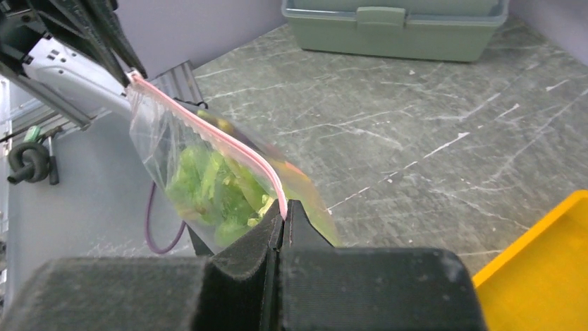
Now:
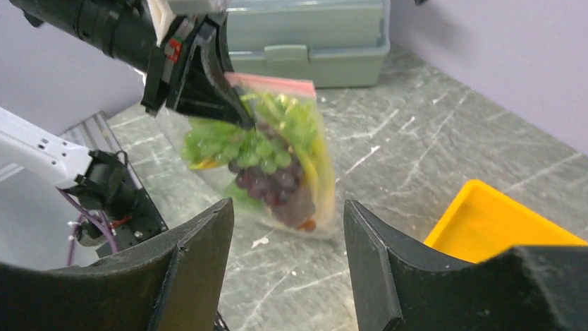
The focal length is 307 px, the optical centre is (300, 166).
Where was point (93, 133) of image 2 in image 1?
[179, 81]
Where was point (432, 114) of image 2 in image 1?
[542, 104]
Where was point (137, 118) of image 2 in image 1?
[219, 70]
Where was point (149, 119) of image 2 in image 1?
[231, 73]
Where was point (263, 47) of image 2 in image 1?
[356, 8]
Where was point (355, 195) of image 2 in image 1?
[431, 183]
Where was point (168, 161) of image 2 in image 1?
[244, 118]
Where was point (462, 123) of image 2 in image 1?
[582, 119]
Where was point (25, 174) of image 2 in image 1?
[122, 113]
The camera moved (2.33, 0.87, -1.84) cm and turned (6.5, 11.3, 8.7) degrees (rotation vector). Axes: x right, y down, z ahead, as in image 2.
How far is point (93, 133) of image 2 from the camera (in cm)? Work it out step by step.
Same point in image 1: (179, 81)
Lens distortion: small
With the camera's turn undone = (179, 81) rotated by (-6.5, -11.3, -8.7) degrees = (96, 136)
Parallax in x = 96 - 93 = 3 px, too small to triangulate
Depth ~ 73.1 cm
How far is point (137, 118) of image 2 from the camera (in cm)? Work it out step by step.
Same point in image 1: (219, 70)
Lens distortion: small
With the camera's turn undone = (219, 70) rotated by (-6.5, -11.3, -8.7) degrees = (141, 120)
Parallax in x = 141 - 137 = 4 px, too small to triangulate
Depth ~ 74.9 cm
